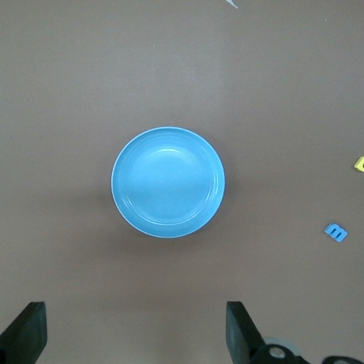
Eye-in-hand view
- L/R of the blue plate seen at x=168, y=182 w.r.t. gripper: right
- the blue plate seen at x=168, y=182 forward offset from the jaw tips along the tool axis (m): 0.39
